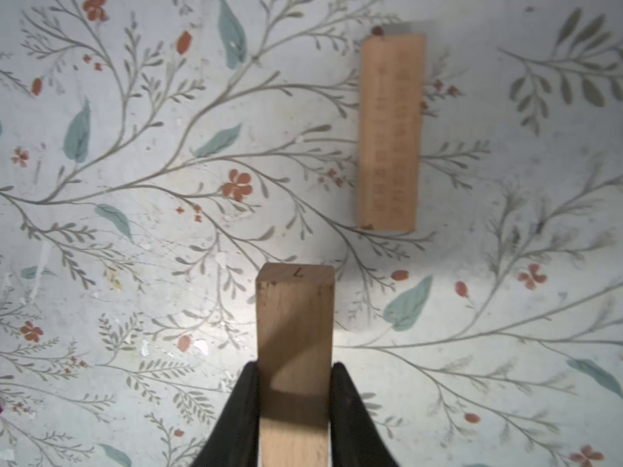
Query: What depth would a depth sensor at the camera report for the plain tan block at (295, 320)?
Result: 8 cm
Query: How far away does the spot at (527, 53) sit from the point where this was shot?
Result: 12 cm
Query: What's the camera's distance to the spot at (525, 263)?
Result: 13 cm
Query: Okay, the spot at (411, 320) versus the spot at (76, 428): which one's closer to the camera?
Result: the spot at (411, 320)
Query: Please estimate how far the spot at (527, 53) lies from the plain tan block at (295, 320).
Result: 14 cm
Query: Give me the range from the camera to the spot at (268, 108).
Result: 13 cm
Query: What distance separates the spot at (585, 361) from the camera?
Result: 14 cm
